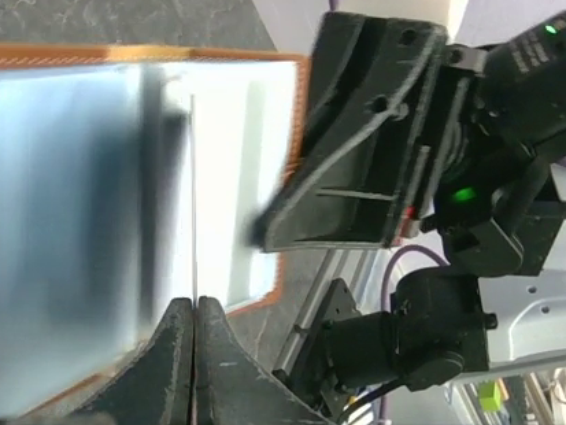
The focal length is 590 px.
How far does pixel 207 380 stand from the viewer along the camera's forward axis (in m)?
0.090

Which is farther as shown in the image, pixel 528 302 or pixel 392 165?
pixel 528 302

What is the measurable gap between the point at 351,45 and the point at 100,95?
149mm

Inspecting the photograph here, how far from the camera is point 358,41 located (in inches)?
10.84

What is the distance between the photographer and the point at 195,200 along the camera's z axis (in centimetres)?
19.0

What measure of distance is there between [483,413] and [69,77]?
0.968 metres

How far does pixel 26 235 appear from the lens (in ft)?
0.472

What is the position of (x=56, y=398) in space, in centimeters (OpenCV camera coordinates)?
(-6.5, 5.4, 16.2)

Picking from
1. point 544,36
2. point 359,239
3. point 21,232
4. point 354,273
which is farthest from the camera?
point 354,273

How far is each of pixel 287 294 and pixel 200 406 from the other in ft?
1.516

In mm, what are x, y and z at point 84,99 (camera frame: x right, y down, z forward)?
(-52, -29, 150)

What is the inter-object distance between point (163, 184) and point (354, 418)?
1.490ft

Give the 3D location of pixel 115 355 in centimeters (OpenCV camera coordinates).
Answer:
(-5.2, 4.4, 17.7)

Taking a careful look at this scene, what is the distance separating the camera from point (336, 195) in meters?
0.252

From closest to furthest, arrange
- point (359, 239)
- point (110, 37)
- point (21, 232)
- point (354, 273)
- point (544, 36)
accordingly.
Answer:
1. point (21, 232)
2. point (359, 239)
3. point (544, 36)
4. point (110, 37)
5. point (354, 273)

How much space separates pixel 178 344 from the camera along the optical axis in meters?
0.106

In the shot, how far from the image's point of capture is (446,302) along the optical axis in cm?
48.9

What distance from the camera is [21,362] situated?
0.149 m

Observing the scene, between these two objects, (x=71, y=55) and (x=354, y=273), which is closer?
(x=71, y=55)

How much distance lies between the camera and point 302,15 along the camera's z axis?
2.419 feet

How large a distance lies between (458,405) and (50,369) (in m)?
0.811

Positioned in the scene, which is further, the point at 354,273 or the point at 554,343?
the point at 354,273

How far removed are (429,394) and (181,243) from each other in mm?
673
